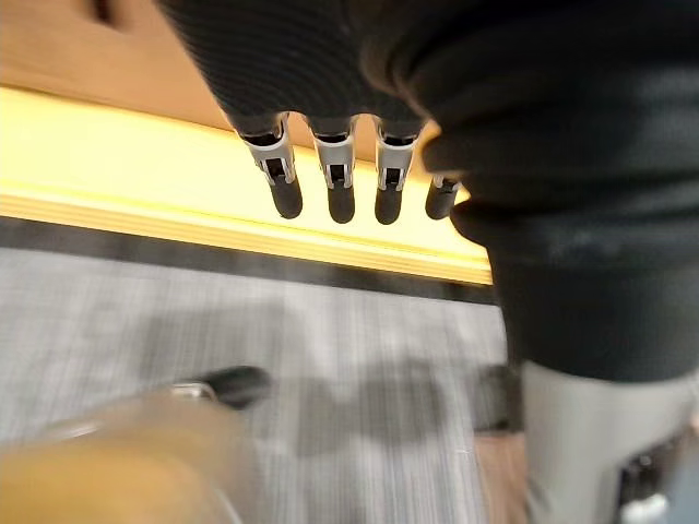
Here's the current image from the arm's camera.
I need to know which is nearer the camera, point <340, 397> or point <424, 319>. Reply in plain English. Point <340, 397> is closest.
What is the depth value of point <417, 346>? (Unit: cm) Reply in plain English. Estimated at 61.5 centimeters.
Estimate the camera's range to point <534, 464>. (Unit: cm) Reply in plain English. Estimated at 6.2 centimeters.
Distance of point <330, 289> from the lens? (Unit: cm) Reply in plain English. Approximately 60.6 centimeters.
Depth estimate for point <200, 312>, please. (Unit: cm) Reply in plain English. I'd say 54.4 centimeters.
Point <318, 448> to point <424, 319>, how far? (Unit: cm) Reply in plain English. Best guess: 29.0 centimeters.
